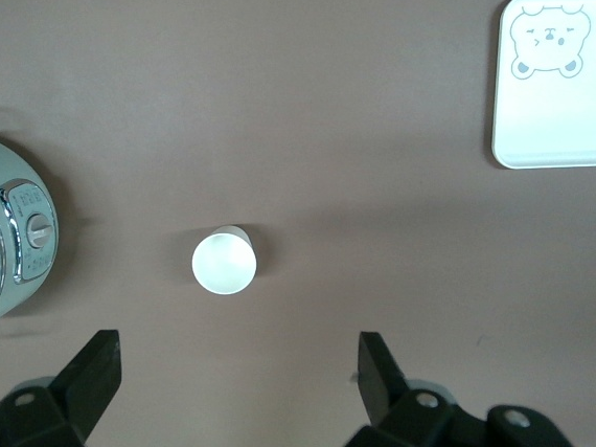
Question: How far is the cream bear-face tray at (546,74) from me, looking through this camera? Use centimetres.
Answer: 53.0 cm

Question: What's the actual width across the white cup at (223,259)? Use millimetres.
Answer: 81 mm

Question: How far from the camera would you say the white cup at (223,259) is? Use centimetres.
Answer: 49.3 cm

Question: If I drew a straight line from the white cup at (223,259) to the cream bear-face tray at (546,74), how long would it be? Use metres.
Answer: 0.485 m

